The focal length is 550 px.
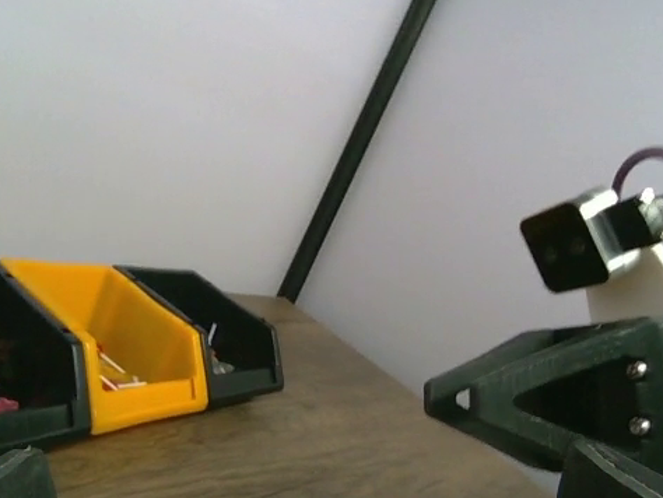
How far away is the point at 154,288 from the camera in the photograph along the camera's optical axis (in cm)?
60.2

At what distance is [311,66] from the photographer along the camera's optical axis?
0.876 meters

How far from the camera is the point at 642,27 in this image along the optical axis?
2.524 ft

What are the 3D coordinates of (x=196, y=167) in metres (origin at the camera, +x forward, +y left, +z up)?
(0.793, 0.196, 0.118)

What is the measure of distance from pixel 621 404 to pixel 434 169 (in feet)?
2.430

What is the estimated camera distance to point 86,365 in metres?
0.380

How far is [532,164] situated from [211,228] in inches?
19.47

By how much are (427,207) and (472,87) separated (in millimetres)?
204

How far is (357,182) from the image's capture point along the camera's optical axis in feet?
3.342

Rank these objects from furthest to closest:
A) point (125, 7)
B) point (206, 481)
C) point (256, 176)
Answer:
point (256, 176) → point (125, 7) → point (206, 481)

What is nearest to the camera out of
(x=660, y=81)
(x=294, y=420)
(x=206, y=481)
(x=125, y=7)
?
(x=206, y=481)

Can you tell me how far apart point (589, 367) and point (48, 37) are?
0.609 m

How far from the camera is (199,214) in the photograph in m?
0.834

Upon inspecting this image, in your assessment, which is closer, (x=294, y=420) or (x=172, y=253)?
(x=294, y=420)

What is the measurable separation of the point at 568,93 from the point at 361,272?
42.4 cm

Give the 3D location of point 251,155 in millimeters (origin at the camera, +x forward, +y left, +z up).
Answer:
(860, 126, 144)

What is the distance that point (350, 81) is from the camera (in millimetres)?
956

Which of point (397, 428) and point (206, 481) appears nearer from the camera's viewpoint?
point (206, 481)

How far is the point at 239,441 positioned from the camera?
0.500 meters

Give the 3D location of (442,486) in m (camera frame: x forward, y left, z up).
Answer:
(0.591, -0.122, -0.260)

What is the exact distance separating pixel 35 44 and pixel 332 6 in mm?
449

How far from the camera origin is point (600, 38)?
800 millimetres

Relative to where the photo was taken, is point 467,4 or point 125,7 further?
point 467,4
